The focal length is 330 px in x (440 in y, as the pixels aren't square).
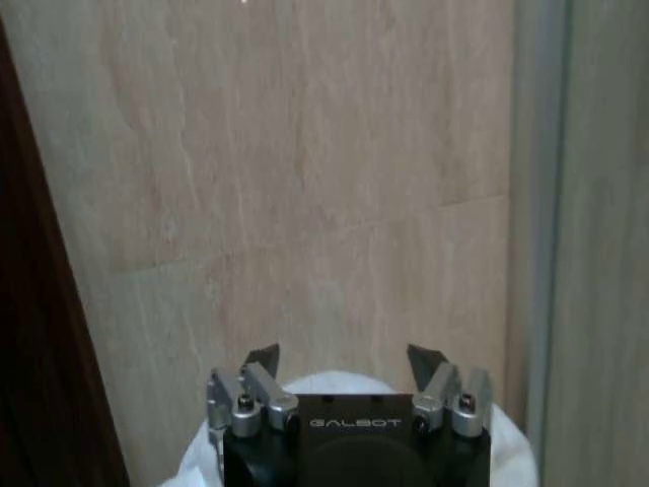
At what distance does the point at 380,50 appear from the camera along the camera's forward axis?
0.334m

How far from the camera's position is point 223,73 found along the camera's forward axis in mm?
319

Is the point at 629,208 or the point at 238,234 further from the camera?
the point at 629,208

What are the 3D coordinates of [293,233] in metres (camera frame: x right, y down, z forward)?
(-0.038, -0.014, 0.362)

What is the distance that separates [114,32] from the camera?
0.299 metres

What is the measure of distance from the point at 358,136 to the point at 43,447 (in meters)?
0.435

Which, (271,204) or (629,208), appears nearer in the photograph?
(271,204)

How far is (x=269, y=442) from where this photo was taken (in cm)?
12.0

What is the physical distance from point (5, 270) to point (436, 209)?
0.444 meters

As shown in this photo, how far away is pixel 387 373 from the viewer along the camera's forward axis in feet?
1.362

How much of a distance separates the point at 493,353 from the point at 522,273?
0.095 metres

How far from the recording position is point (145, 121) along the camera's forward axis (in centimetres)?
31.8

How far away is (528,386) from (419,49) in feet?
1.086

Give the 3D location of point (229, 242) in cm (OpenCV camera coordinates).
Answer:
(-10.6, -0.6, 35.5)

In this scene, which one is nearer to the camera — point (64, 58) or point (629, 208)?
point (64, 58)

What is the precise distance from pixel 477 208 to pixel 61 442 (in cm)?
51.2

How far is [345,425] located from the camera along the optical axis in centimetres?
12.8

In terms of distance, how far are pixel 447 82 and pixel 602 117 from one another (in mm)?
186

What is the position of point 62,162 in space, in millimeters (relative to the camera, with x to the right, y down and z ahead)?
(-259, -64, 316)

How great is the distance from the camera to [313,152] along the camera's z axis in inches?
13.65

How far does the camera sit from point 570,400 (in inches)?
17.67
